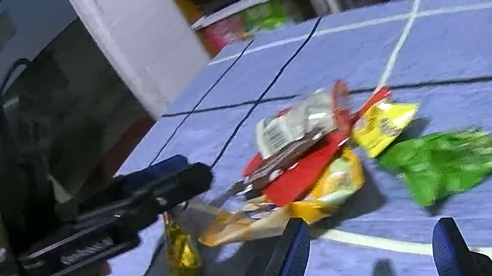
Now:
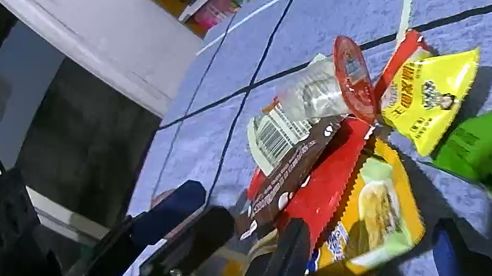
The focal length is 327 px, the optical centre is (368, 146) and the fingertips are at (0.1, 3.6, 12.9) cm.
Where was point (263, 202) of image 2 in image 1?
[259, 174]
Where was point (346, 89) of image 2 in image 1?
[335, 114]
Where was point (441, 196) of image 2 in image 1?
[377, 184]
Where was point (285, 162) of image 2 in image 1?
[281, 151]
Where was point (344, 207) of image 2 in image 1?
[315, 185]
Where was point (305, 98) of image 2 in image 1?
[305, 114]
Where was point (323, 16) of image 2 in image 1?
[326, 63]
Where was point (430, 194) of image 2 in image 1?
[371, 183]
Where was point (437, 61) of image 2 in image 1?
[393, 107]
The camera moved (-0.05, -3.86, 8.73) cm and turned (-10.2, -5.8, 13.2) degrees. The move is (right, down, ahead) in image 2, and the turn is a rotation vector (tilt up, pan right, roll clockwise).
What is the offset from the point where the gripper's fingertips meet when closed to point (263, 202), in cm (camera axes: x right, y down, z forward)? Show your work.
Match in image 1: (259, 174)
Lens distortion: small
Without the rotation = (259, 174) rotated by (10.2, 5.8, -13.2) degrees = (297, 136)
Shift in y = 136 − 202 = -66 px
Pixels from centre = 136 − 146 = -10 px
Depth = (focal length × move down − pixels from centre × move ahead) / shift = (327 × (-3.86) − (-10) × 8.73) / (-66) = (-1262.22 − (-87.3)) / (-66) = -1174.92 / (-66) = 17.8 cm
Right of the camera ≈ -6.0 cm
Down from the camera ≈ 3.2 cm
Offset = (right, down, depth) − fingertips = (-6.0, 3.2, 17.8) − (0.1, 3.6, 12.9) = (-6.1, -0.4, 4.9) cm
Between the fingers? no
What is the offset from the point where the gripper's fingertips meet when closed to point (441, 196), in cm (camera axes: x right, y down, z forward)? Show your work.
Match in image 1: (377, 184)
Lens distortion: small
Without the rotation = (377, 184) rotated by (10.2, 5.8, -13.2) degrees = (412, 119)
Shift in y = 119 − 196 = -77 px
Pixels from centre = 119 − 146 = -27 px
Depth = (focal length × move down − pixels from centre × move ahead) / shift = (327 × (-3.86) − (-27) × 8.73) / (-77) = (-1262.22 − (-235.71)) / (-77) = -1026.51 / (-77) = 13.3 cm
Right of the camera = (x − centre x) × depth / focal length = (441 − 368) × 13.3 / 327 = 3.0 cm
Down from the camera = (y − centre y) × depth / focal length = (196 − 146) × 13.3 / 327 = 2.0 cm
Offset = (right, down, depth) − fingertips = (3.0, 2.0, 13.3) − (0.1, 3.6, 12.9) = (2.9, -1.6, 0.4) cm
Between the fingers? maybe
